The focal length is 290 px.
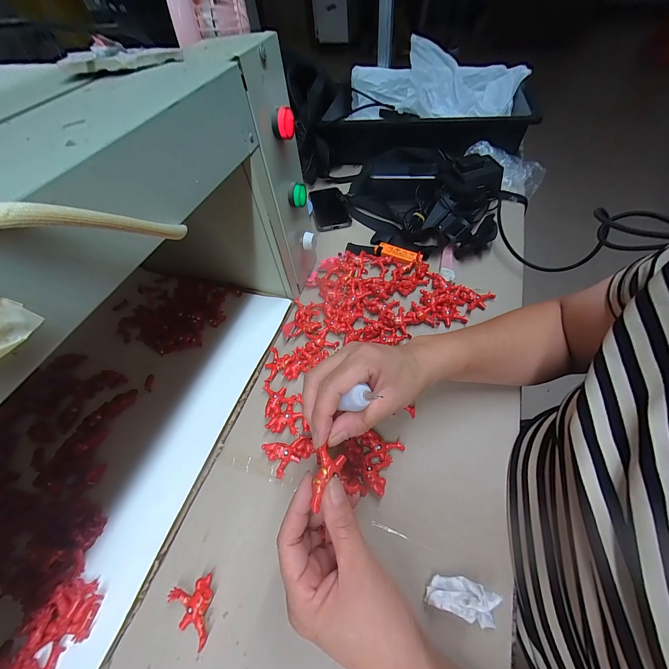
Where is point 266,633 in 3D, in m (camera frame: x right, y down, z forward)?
(-0.057, 0.250, 0.239)

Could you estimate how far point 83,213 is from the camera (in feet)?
0.464

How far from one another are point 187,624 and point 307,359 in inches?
10.53

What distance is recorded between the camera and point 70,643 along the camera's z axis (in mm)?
233

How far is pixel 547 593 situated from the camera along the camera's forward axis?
0.245 metres

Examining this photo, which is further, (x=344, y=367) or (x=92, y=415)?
(x=92, y=415)

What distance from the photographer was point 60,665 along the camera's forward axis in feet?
0.739

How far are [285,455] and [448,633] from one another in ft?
0.656

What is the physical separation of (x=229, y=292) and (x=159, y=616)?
14.60 inches

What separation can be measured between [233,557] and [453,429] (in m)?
0.259

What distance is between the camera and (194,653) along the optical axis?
0.778ft

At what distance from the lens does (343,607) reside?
175 millimetres

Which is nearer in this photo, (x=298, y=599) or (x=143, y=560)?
(x=298, y=599)

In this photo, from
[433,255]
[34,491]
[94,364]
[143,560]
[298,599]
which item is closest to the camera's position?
[298,599]

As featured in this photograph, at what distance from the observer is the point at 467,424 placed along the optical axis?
32.4cm

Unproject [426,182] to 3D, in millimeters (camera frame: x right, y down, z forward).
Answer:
(172, -286, 537)

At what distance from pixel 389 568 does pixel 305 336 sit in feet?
0.885

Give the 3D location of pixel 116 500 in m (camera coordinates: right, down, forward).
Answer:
(-0.225, 0.171, 0.294)

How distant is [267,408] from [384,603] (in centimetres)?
21.4

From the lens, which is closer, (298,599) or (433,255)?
(298,599)

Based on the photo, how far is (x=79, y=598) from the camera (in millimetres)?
244

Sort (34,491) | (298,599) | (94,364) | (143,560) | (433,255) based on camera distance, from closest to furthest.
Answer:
(298,599), (143,560), (34,491), (94,364), (433,255)

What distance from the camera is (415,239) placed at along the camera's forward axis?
48.8 cm
